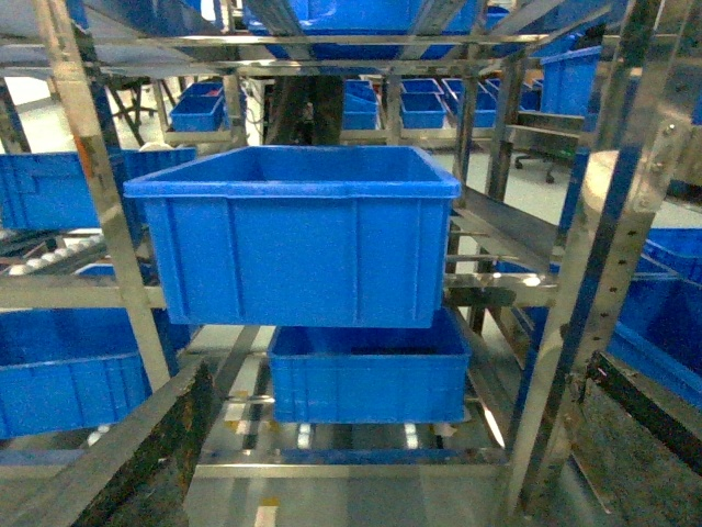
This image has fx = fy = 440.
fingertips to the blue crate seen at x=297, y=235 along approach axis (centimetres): 35.3
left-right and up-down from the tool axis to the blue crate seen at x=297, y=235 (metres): left 0.075, down 0.136
